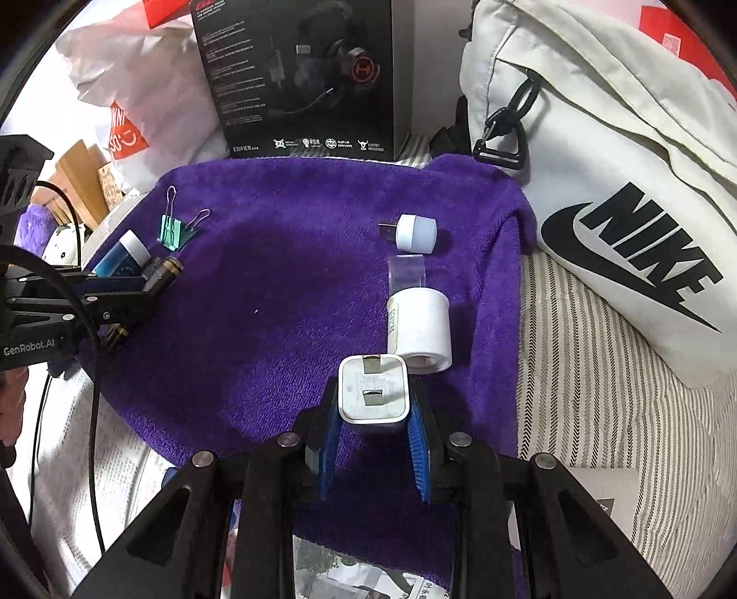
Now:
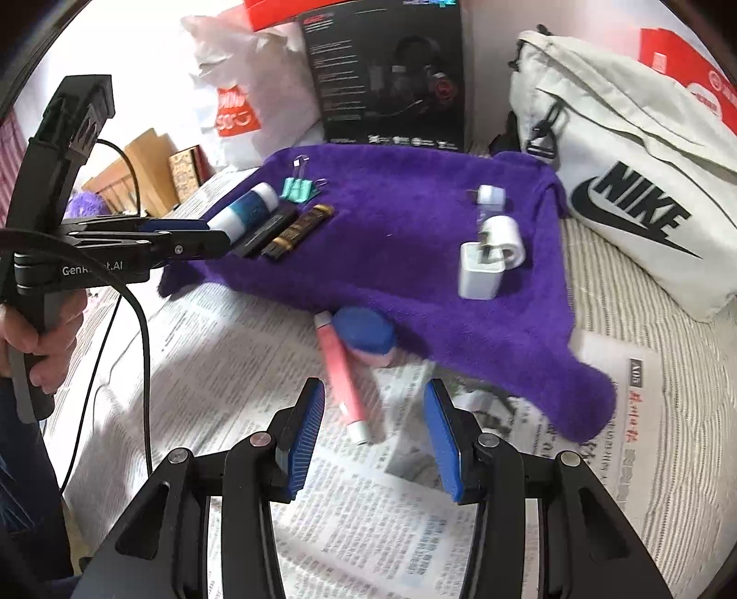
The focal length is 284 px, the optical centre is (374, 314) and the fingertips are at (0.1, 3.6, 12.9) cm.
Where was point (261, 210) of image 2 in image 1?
[130, 267]
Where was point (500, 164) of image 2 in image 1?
[437, 176]
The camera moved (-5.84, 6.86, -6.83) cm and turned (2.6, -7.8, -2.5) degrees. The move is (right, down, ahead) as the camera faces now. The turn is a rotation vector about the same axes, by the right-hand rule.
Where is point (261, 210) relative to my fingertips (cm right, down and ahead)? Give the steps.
In image 1: (130, 267)
Lens distortion: too large to triangulate
Depth by eye: about 26.2 cm
Right of the camera: about -11.7 cm
Down from the camera: about -10.7 cm
Offset = (right, down, depth) - fingertips = (-11.7, -10.7, 26.2) - (0.1, 3.6, 12.9) = (-11.8, -14.3, 13.3) cm
Would the fingertips close on that exact spot? no
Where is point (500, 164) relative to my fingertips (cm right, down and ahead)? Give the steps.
In image 1: (437, 176)
Lens distortion: too large to triangulate
Depth by eye: about 23.6 cm
Right of the camera: about 12.7 cm
Down from the camera: about -15.0 cm
Offset = (right, down, depth) - fingertips = (12.7, -15.0, 23.6) - (0.1, 3.6, 12.9) = (12.6, -18.6, 10.7) cm
Would the fingertips close on that exact spot? no
